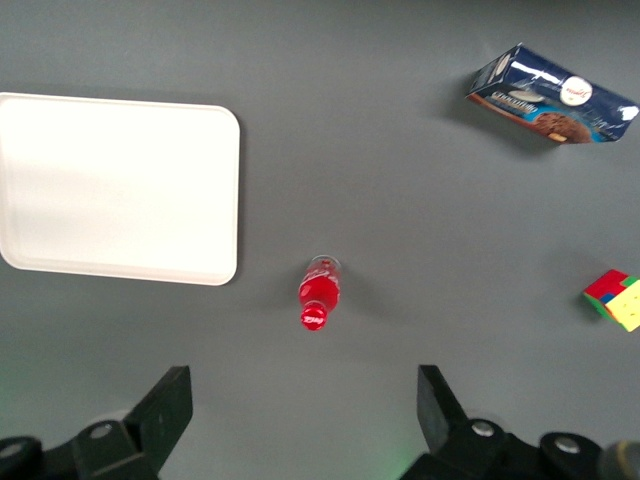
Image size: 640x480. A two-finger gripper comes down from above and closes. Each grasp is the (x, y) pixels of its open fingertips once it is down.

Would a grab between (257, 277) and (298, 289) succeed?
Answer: No

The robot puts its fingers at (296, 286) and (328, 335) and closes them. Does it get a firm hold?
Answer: Yes

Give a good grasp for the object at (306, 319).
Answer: [[294, 305], [336, 313]]

